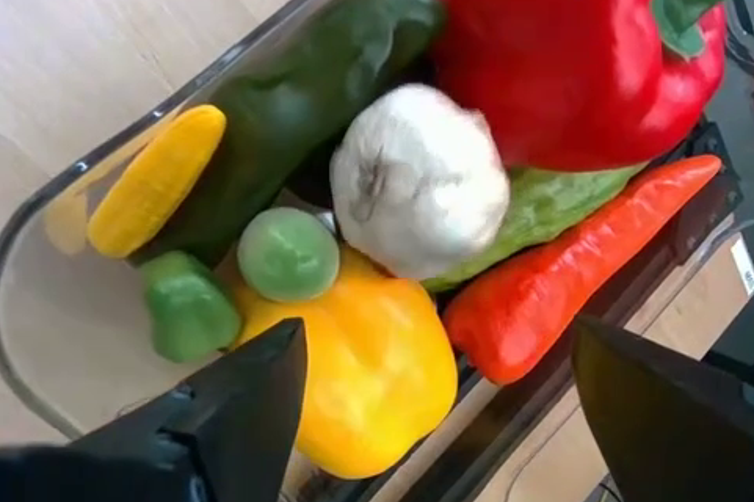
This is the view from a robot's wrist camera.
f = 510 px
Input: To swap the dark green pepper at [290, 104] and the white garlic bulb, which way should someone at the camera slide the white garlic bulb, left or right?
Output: left
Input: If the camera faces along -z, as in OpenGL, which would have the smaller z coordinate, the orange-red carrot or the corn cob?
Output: the orange-red carrot
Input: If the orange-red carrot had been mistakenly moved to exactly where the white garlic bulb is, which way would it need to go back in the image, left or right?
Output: right
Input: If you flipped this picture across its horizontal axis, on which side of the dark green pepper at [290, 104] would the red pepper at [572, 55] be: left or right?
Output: right
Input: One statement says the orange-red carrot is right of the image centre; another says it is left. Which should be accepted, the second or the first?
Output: the first
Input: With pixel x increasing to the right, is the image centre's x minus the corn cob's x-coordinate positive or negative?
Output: positive
